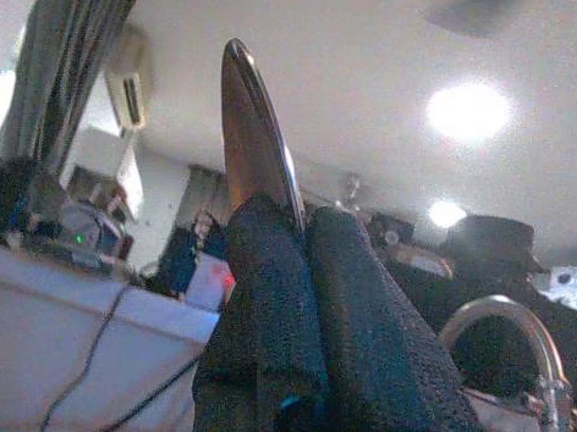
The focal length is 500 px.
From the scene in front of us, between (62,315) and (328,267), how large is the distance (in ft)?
1.652

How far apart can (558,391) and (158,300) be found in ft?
1.224

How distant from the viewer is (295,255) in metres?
0.078

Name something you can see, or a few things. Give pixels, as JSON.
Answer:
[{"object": "metal spoon", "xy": [253, 127]}]

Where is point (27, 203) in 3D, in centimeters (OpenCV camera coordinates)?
(-31.1, -1.5, 57.2)

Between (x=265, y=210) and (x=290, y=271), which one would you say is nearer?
(x=290, y=271)

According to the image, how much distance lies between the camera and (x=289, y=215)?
3.79 inches

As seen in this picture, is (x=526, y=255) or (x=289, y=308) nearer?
(x=289, y=308)

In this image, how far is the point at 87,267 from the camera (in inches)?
18.78

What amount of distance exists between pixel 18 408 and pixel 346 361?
53.6cm

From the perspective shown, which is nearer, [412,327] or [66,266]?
[412,327]

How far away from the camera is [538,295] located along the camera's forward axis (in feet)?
2.447

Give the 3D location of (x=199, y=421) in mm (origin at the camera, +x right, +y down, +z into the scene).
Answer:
(-11, 26, 63)

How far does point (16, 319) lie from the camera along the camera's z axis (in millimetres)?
497

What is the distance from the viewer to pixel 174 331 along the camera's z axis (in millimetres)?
526

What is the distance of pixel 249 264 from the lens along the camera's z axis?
7.5 cm

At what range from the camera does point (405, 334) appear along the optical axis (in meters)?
0.066
